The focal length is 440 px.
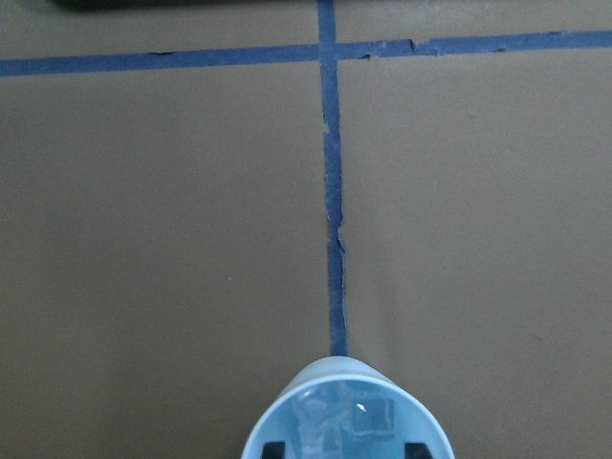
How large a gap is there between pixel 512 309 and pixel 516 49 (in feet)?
0.48

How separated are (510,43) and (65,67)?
25.5 centimetres

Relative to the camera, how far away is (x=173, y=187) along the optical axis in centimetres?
24.9

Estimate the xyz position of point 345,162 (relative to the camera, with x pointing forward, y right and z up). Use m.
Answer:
(0.247, 0.022, 0.037)

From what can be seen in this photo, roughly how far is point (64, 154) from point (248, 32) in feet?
0.41

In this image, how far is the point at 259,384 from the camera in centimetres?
24.0

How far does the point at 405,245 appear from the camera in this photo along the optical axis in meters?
0.24

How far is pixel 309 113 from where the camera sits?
0.819 ft

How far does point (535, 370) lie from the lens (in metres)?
0.24

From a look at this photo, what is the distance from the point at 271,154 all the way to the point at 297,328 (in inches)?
3.85

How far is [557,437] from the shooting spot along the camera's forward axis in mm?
234

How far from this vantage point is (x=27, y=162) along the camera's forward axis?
25.2cm

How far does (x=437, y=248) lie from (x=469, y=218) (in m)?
0.02

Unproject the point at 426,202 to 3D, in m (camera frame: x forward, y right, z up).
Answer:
(0.245, 0.066, 0.014)

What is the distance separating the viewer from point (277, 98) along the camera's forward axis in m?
0.25

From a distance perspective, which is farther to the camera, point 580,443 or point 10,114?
point 10,114

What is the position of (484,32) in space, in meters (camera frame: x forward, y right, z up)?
(0.251, 0.101, 0.111)

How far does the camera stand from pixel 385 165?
0.25m

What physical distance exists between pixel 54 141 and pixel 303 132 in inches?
5.59
